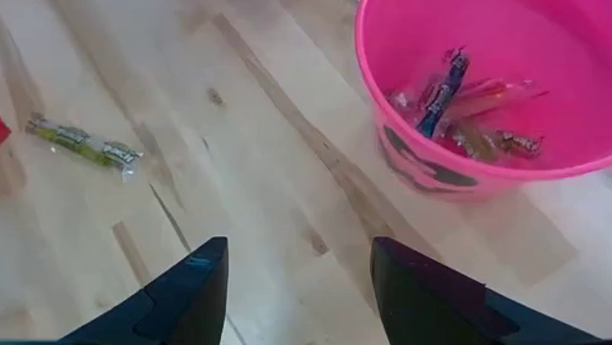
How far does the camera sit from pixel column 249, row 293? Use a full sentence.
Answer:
The picture puts pixel column 249, row 293 at a depth of 11.2 inches.
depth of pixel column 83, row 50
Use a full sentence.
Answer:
Pixel column 83, row 50 is at a depth of 14.1 inches.
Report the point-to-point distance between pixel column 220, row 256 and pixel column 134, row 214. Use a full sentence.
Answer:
Taking depth into account, pixel column 220, row 256 and pixel column 134, row 214 are 9.7 inches apart.
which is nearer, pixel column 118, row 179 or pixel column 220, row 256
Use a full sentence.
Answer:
Of pixel column 118, row 179 and pixel column 220, row 256, nearest the camera position is pixel column 220, row 256.
